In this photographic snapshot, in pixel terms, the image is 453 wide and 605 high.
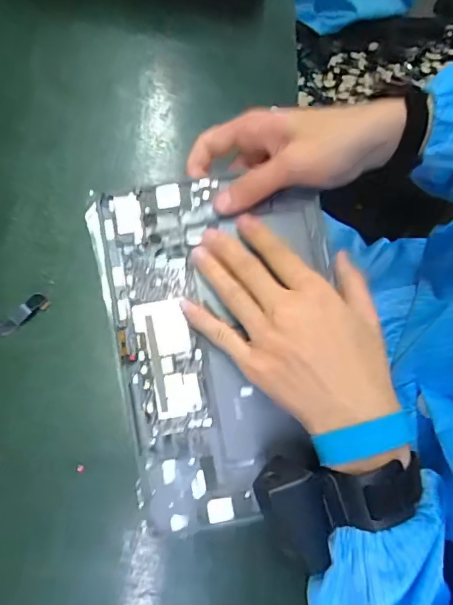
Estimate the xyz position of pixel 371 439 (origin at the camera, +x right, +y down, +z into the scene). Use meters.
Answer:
(0.085, 0.081, 0.278)

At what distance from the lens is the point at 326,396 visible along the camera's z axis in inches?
11.49

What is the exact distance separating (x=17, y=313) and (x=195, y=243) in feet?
0.530

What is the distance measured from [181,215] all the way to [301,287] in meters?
0.116

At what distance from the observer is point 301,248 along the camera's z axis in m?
0.363

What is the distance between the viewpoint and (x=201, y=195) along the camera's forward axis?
0.372 meters

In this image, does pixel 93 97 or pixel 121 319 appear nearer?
pixel 121 319

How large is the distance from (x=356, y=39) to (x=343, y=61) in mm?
35

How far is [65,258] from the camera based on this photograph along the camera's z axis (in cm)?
41.0

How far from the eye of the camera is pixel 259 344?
314 millimetres

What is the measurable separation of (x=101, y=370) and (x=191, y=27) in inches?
14.34

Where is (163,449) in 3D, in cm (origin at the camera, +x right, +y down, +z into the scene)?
(-4.6, 10.7, 34.2)

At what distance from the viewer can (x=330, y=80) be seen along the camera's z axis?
0.767m

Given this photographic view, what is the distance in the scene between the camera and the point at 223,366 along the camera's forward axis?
0.357 metres

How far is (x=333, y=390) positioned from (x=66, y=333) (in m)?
0.224

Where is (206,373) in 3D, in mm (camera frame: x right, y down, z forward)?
(-15, 53, 354)

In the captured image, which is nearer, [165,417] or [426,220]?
[165,417]

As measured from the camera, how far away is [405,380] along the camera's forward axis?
384 millimetres

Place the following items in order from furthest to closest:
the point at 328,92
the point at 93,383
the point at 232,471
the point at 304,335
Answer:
the point at 328,92 → the point at 93,383 → the point at 232,471 → the point at 304,335

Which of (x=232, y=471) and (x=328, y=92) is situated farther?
(x=328, y=92)

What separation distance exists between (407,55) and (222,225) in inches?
24.14

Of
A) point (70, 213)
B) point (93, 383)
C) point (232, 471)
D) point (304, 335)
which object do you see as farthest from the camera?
point (70, 213)

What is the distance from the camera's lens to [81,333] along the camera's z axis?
15.50 inches
